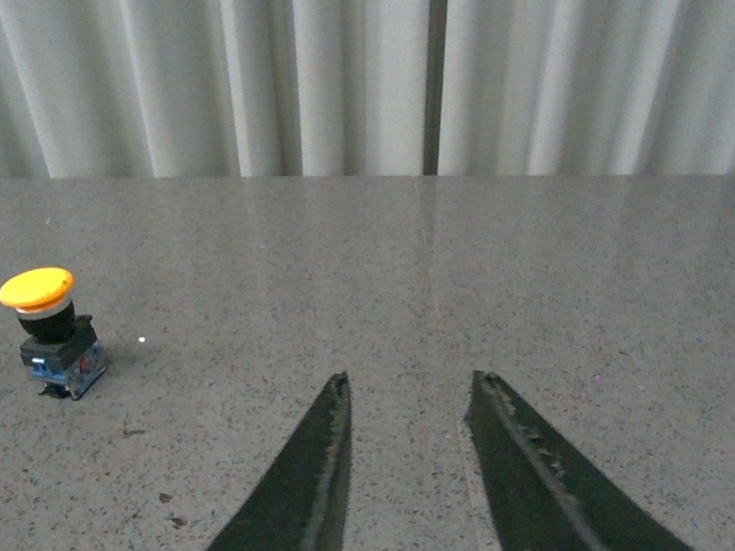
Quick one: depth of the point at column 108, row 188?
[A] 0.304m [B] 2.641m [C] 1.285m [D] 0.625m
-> [D] 0.625m
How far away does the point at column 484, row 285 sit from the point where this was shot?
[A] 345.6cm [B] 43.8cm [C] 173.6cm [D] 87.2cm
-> [B] 43.8cm
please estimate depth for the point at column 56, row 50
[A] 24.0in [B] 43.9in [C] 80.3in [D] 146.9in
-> [A] 24.0in
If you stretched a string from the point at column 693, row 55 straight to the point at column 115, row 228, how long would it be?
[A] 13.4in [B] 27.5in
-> [B] 27.5in
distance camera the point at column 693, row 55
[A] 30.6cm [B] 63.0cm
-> [B] 63.0cm
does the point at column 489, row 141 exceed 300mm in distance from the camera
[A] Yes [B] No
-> [A] Yes
